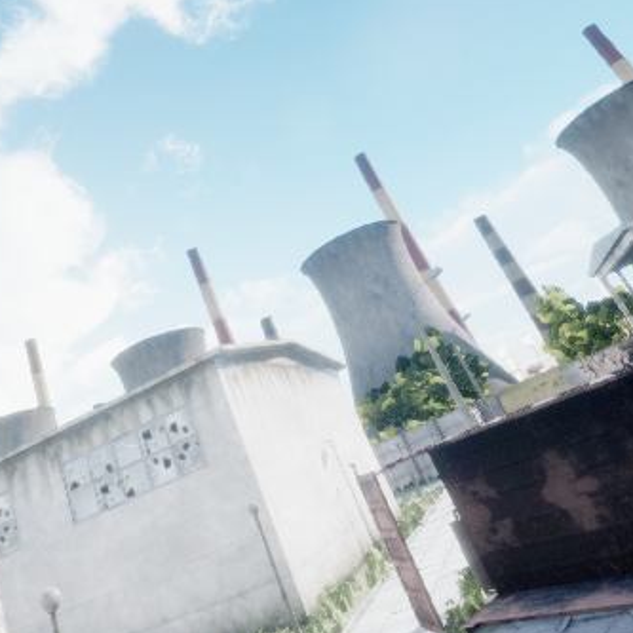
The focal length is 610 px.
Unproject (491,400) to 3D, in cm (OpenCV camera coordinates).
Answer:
(1435, 643, 5867)

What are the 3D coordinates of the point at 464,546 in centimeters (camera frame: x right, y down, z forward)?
(310, 497, 1589)

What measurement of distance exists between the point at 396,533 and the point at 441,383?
40.7 meters

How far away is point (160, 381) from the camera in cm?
2080

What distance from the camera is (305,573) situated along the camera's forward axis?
20.4 metres

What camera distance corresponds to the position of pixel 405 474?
169 feet

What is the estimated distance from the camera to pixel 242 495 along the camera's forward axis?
2012cm

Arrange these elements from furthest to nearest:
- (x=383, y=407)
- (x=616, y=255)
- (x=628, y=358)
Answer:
(x=383, y=407), (x=616, y=255), (x=628, y=358)

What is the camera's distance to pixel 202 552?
20.3 meters

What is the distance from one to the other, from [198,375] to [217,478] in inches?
127

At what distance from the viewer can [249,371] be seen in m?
23.6

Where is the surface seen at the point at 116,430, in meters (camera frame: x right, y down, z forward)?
(-7.17, 3.85, 21.53)

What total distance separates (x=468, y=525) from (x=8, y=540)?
122 ft

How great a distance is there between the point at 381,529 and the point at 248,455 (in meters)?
6.37

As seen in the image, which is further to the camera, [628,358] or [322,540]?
[628,358]

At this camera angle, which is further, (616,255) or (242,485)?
(616,255)

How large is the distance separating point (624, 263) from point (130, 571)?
36.1 m

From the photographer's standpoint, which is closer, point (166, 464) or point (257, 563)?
point (257, 563)

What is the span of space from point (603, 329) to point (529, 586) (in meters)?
50.4

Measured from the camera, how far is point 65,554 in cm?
2163

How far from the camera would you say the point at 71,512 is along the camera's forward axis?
856 inches

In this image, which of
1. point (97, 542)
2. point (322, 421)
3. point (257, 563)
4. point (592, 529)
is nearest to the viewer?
point (592, 529)

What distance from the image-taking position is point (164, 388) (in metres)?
21.2
